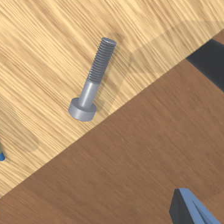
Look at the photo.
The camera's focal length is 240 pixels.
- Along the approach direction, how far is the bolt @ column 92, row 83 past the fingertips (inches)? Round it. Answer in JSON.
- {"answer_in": 6}
